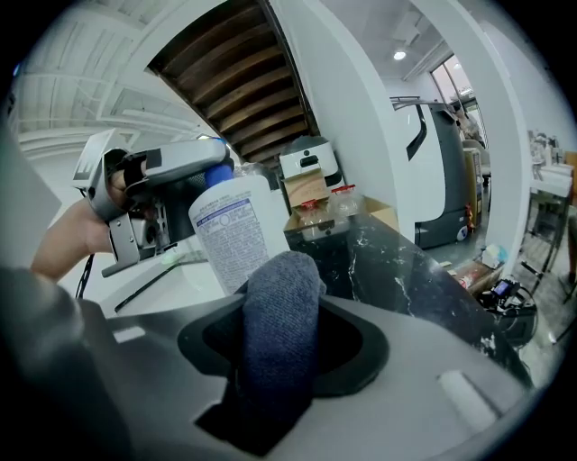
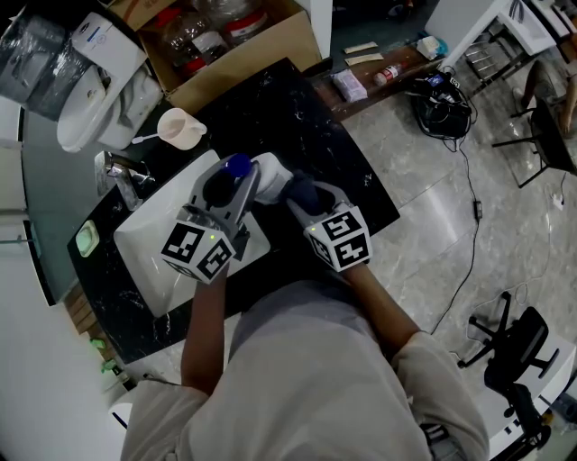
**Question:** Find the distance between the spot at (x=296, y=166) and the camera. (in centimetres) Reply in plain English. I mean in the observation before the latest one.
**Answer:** Looks like 115.7 cm.

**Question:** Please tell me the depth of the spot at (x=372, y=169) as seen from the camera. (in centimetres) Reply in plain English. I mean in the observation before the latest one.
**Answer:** Approximately 64.2 cm.

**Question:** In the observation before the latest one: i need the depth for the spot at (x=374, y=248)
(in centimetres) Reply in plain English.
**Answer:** Somewhere near 19.8 cm.

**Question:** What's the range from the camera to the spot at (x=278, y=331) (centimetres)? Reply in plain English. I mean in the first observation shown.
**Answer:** It's roughly 6.3 cm from the lens.

